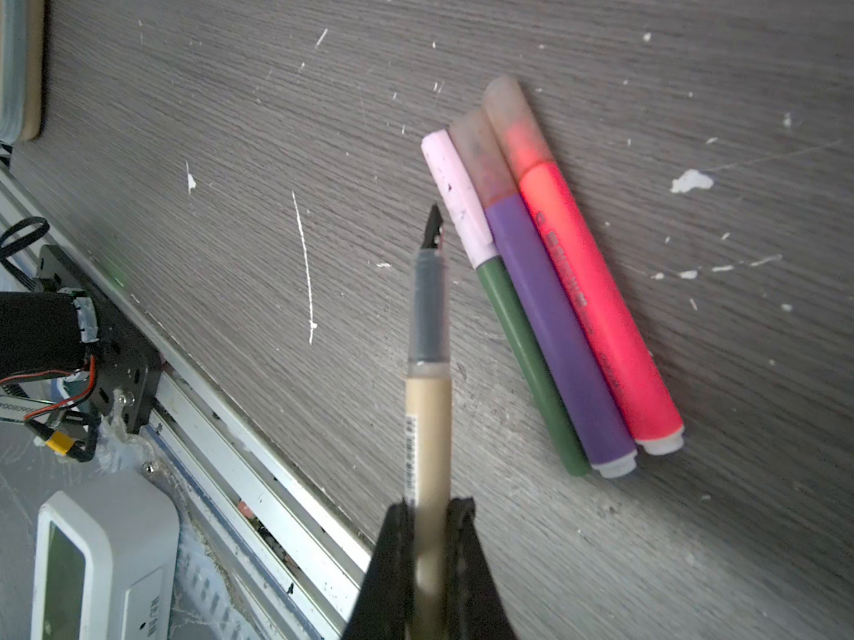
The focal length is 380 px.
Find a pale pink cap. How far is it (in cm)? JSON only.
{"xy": [441, 156], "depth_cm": 15.1}
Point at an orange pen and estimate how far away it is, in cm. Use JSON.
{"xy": [646, 405], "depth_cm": 11.9}
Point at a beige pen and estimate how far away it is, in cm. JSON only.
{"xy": [426, 466], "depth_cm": 8.3}
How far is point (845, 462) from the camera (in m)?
0.107
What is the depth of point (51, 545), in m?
0.237
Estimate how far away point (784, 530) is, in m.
0.114
